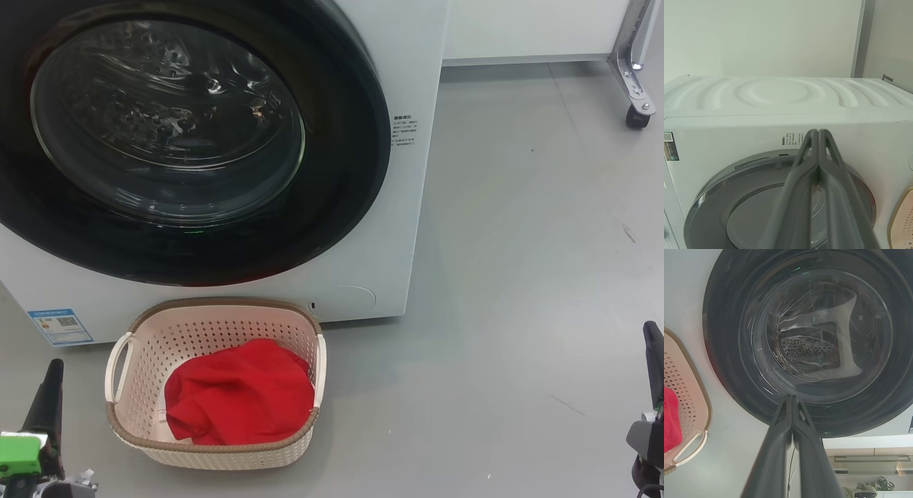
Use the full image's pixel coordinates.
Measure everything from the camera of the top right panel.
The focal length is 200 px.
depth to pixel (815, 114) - 452 mm
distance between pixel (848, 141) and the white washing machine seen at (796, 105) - 154 mm
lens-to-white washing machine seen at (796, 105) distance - 498 mm
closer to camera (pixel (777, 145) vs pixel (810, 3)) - pixel (777, 145)
